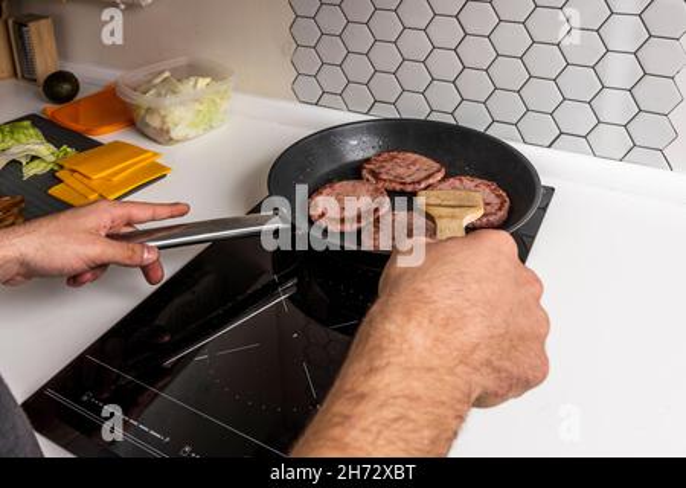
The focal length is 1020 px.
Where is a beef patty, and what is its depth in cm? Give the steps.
Location: (403, 171)
Edges: (363, 170), (444, 173)
Apparent span = √((444 - 363)² + (173 - 170)²) = 81 px
Actual span ≈ 9.0 cm
Depth = focal length × actual span / apparent span = 1020 × 9.0 / 81 = 113.3 cm
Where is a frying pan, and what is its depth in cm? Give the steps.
Location: (346, 165)
Edges: (121, 238), (523, 156)
Apparent span = √((523 - 121)² + (238 - 156)²) = 410 px
Actual span ≈ 46.8 cm
Depth = focal length × actual span / apparent span = 1020 × 46.8 / 410 = 116.4 cm
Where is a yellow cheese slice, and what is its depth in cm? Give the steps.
Location: (108, 160)
Edges: (63, 165), (157, 153)
Apparent span = √((157 - 63)² + (165 - 153)²) = 95 px
Actual span ≈ 11.2 cm
Depth = focal length × actual span / apparent span = 1020 × 11.2 / 95 = 120.3 cm
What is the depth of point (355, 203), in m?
1.093
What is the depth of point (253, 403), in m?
0.906
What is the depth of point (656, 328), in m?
0.959
